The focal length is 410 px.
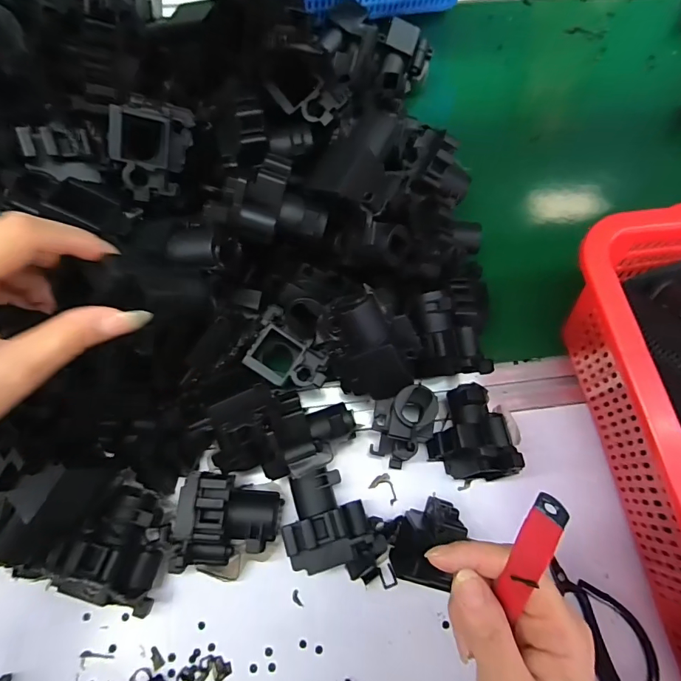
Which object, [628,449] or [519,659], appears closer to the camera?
[519,659]

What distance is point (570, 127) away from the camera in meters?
0.556

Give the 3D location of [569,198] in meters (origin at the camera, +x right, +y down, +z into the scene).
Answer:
(0.321, -0.199, 0.574)

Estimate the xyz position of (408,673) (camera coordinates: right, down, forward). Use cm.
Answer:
(4.8, 23.6, 29.0)

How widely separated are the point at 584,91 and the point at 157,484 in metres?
0.669

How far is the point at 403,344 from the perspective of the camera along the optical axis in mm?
304

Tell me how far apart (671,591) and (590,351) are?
16.7 centimetres

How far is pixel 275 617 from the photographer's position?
29.5cm

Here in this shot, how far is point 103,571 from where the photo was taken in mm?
264

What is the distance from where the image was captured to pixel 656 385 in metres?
0.237

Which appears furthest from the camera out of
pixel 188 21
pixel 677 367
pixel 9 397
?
pixel 188 21

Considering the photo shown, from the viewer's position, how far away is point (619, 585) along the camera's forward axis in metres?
0.304

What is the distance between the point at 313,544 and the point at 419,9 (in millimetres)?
604

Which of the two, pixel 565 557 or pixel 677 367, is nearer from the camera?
pixel 677 367

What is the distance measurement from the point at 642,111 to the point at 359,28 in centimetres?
36.6

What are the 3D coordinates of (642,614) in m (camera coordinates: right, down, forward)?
(0.218, 0.197, 0.296)

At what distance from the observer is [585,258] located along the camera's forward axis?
10.71 inches

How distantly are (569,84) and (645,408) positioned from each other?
1.647 ft

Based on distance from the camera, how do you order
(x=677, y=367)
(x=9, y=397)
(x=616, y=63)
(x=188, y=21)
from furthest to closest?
(x=616, y=63), (x=188, y=21), (x=677, y=367), (x=9, y=397)

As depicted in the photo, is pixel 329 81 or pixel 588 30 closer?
pixel 329 81

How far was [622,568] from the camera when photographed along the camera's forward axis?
306 millimetres

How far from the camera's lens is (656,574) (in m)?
0.283

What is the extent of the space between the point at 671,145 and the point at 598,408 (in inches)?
15.90
